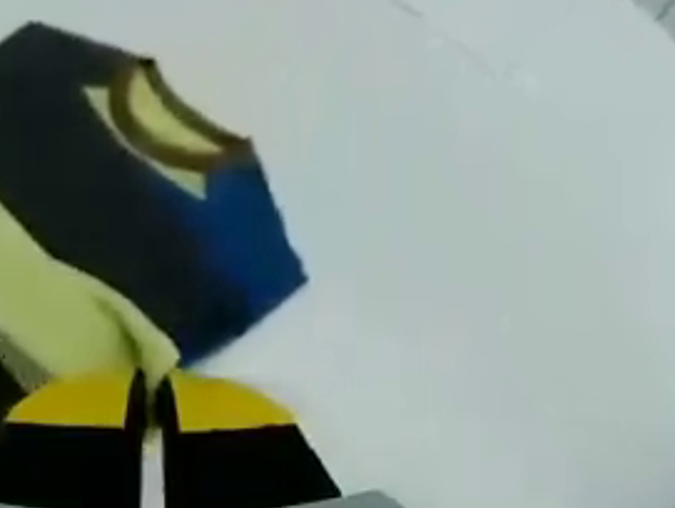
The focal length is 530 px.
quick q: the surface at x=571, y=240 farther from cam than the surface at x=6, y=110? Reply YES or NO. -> YES
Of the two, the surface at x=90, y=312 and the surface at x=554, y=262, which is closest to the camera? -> The surface at x=90, y=312
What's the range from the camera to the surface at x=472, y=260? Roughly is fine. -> Roughly 18 inches
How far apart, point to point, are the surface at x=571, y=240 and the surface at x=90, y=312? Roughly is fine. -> Roughly 20 inches
